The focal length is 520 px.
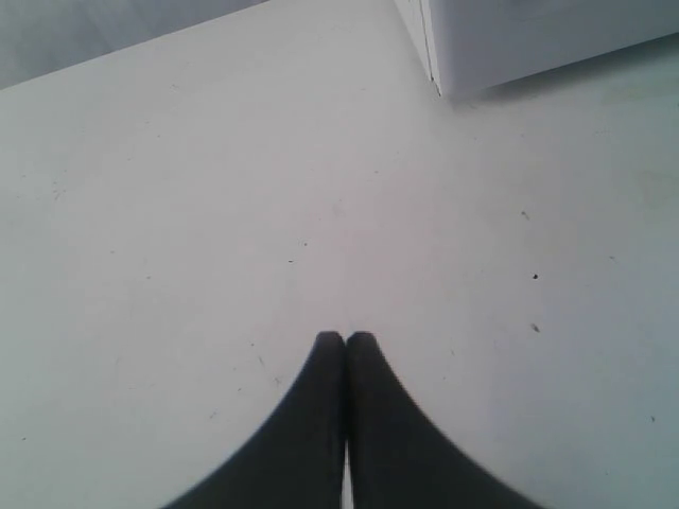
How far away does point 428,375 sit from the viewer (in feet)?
0.861

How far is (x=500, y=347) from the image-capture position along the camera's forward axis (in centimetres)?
26.4

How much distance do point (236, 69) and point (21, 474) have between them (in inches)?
16.90

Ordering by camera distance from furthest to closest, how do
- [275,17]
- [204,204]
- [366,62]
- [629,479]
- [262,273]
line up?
1. [275,17]
2. [366,62]
3. [204,204]
4. [262,273]
5. [629,479]

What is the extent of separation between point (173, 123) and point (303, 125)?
0.148 m

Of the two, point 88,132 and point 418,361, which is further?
point 88,132

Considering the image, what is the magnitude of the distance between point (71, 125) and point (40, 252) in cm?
20.5

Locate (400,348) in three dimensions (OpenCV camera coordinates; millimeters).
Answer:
(34, 63, 279)

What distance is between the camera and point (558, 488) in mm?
212

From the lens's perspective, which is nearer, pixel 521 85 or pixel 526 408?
pixel 526 408

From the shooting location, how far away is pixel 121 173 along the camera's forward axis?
488 mm

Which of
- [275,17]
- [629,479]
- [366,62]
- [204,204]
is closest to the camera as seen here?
[629,479]

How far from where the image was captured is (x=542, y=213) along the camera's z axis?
1.067 ft

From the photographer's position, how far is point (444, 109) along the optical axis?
43.1 centimetres

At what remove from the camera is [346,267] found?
1.100 feet

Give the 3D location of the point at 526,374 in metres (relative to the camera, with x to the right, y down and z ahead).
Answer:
(0.090, 0.068, 0.249)

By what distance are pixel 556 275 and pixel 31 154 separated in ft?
1.760

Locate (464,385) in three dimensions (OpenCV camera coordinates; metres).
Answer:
(0.061, 0.075, 0.254)

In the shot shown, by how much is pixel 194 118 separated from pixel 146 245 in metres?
0.174

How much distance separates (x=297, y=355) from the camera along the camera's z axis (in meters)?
0.292

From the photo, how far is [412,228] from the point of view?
345mm

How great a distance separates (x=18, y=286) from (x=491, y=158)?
1.221 feet

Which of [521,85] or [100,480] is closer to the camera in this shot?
[100,480]
